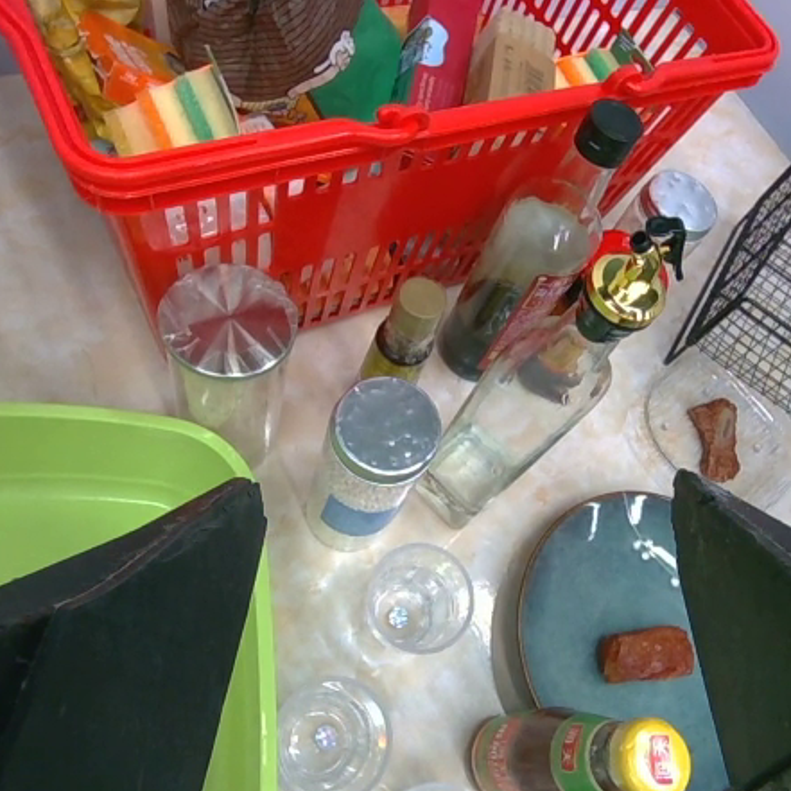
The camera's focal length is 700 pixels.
Should someone who says the metal lid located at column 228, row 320 appears right of the gripper in the wrist camera view be corrected?
Answer:
yes
Dragging the metal lid to the left in the image: away from the centre or toward the centre?
Answer:
away from the centre
To move the yellow-capped sauce bottle located at column 555, row 761 away from the middle of the image, do I slide it right or left?
Answer:
right
In a y-up frame laid over the photo, is the y component of the offset vector from the yellow-capped sauce bottle located at column 555, row 761 toward the metal lid negative or positive?
Answer:
positive
